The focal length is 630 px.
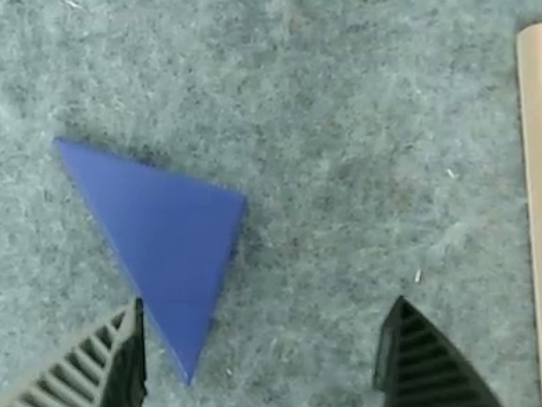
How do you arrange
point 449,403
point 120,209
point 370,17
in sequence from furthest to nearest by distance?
point 370,17, point 120,209, point 449,403

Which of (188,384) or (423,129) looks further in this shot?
(423,129)

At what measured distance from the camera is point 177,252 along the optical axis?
14.8cm

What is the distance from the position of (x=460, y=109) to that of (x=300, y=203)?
5.1cm

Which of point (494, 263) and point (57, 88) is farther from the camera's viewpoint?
point (494, 263)

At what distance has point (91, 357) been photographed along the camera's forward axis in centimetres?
10.7

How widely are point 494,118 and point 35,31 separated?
12.2 centimetres

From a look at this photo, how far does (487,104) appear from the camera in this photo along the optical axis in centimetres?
17.8

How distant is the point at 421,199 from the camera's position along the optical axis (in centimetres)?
17.2

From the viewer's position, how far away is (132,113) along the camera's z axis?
157 mm

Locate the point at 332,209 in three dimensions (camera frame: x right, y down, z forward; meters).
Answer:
(0.016, 0.002, 0.167)

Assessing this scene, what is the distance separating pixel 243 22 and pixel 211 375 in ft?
0.298

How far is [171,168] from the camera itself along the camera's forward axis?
0.520ft

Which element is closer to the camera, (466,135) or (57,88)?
(57,88)

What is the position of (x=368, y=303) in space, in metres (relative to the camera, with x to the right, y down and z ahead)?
(0.026, 0.026, 0.168)

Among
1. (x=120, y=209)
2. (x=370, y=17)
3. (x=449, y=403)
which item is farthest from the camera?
(x=370, y=17)

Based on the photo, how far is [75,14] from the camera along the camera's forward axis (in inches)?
6.13

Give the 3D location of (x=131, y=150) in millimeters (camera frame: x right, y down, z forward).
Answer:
(-35, -13, 157)

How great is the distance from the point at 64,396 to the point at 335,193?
0.310 feet

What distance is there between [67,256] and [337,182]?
0.072 metres

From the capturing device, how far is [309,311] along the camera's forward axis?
16.4 centimetres

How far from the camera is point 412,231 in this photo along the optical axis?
171 mm

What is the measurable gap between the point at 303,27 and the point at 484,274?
0.082 meters
